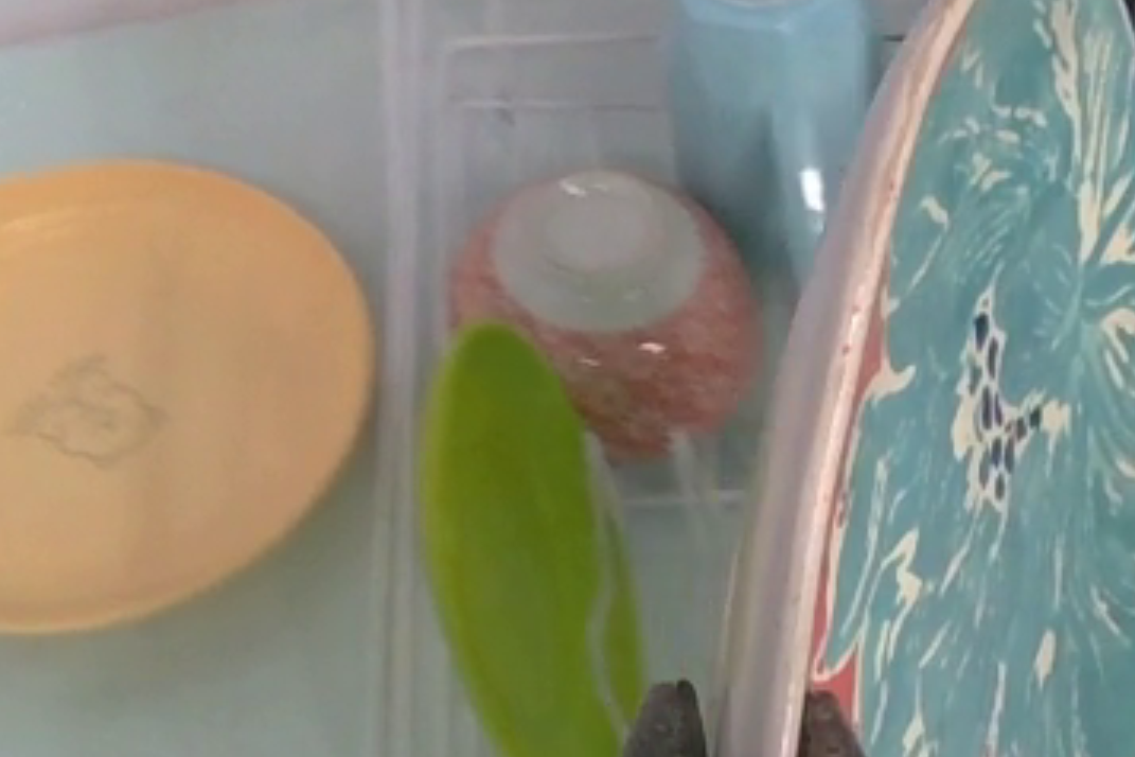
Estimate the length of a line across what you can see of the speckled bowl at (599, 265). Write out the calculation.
True size ≈ 10.4 cm
Edge pixels: (503, 201), (738, 402)
Size in the image = sqrt((738 - 503)^2 + (402 - 201)^2) = 309 px
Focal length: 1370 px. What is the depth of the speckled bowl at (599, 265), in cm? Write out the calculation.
Distance = focal length * true size / size in the image = 1370 * 10.4 / 309 = 46.1 cm
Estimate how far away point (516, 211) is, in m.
0.460
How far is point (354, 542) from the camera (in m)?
0.477
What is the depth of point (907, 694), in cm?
19.0
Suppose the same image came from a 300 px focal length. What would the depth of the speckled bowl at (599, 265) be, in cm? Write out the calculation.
Distance = focal length * true size / size in the image = 300 * 10.4 / 309 = 10.1 cm
